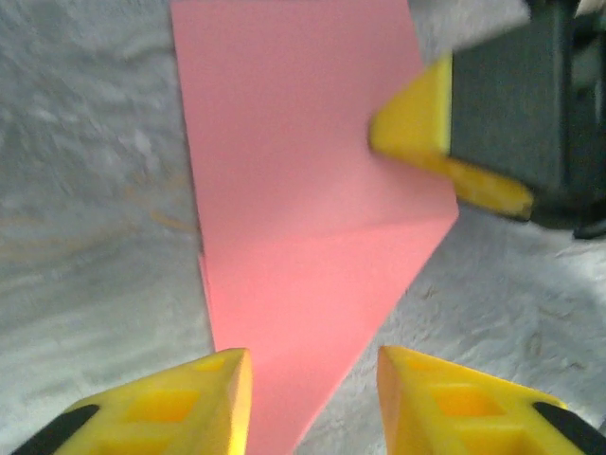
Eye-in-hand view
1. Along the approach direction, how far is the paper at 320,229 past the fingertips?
Roughly 63 millimeters.
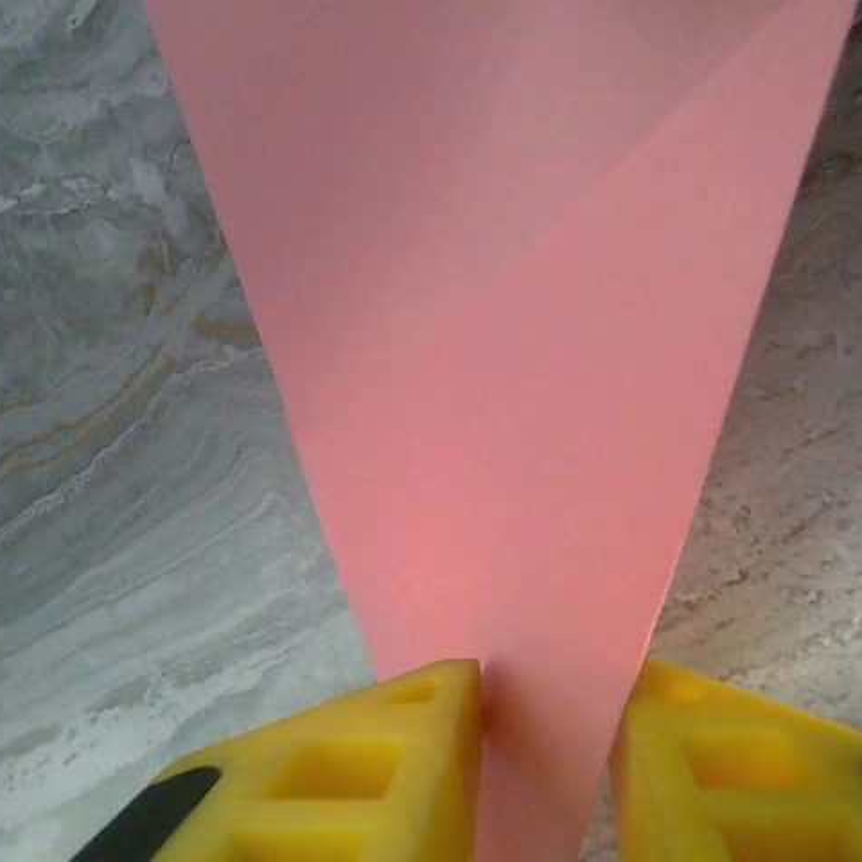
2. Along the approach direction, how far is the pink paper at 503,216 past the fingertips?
Roughly 40 millimeters.
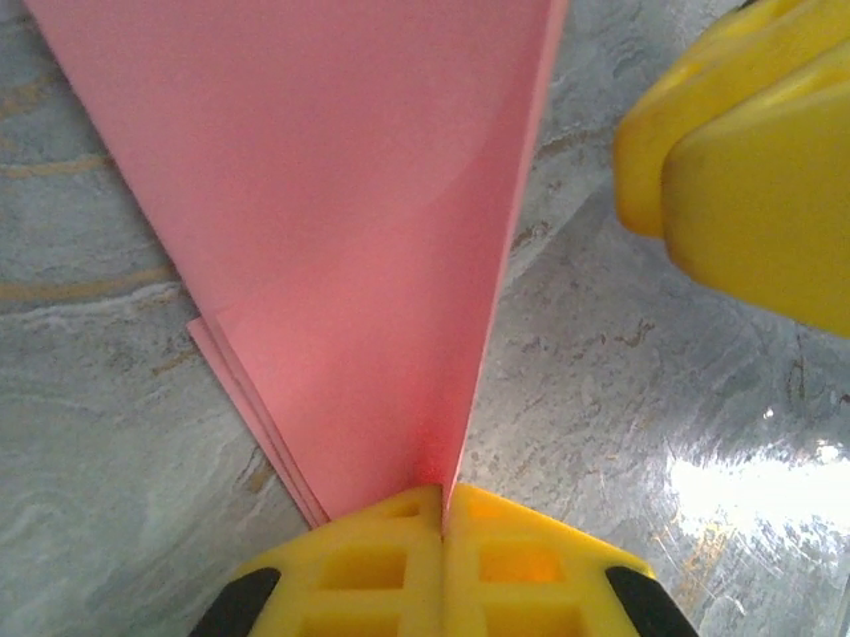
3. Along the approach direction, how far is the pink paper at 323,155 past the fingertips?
Roughly 21 millimeters.
